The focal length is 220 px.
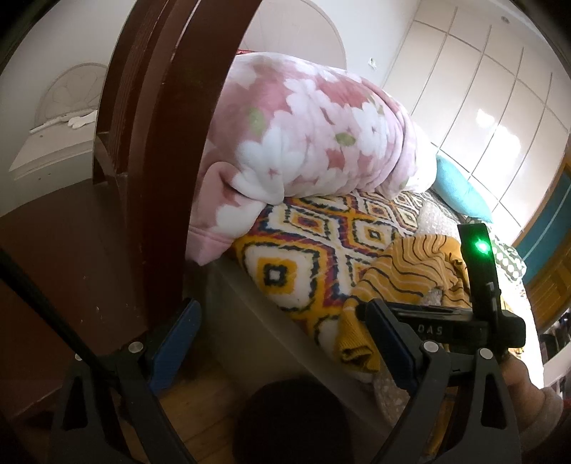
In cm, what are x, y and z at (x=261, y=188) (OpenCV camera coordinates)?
(-3.0, -7.1, 29.4)

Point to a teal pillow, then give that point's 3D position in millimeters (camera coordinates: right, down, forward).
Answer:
[460, 189], at (768, -217, 703)

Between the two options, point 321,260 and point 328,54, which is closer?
point 321,260

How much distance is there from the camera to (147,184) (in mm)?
106

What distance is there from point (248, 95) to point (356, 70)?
5.978 ft

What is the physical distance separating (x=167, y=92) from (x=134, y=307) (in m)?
0.222

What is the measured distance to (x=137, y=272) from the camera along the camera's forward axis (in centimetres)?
15.1

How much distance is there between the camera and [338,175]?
0.356m

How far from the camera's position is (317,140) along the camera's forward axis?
0.297 m

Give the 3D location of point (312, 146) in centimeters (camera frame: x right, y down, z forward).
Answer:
(4.2, -13.5, 29.4)

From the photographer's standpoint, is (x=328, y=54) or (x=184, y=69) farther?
(x=328, y=54)

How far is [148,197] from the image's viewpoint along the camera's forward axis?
11.2 cm

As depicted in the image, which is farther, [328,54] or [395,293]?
[328,54]

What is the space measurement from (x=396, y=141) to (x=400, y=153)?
0.032m

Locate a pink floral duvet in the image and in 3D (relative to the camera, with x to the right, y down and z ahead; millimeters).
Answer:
[307,136], at (34, -146, 285)

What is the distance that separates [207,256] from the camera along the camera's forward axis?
24.2 cm

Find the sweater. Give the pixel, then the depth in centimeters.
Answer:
[410,271], 32.6 centimeters

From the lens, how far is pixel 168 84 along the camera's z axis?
7.4 cm

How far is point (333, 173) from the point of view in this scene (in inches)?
13.45

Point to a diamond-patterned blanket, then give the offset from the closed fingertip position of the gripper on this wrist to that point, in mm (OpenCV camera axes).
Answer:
(321, 243), offset (54, -30, 177)

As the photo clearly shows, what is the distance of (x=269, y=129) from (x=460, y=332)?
302 millimetres
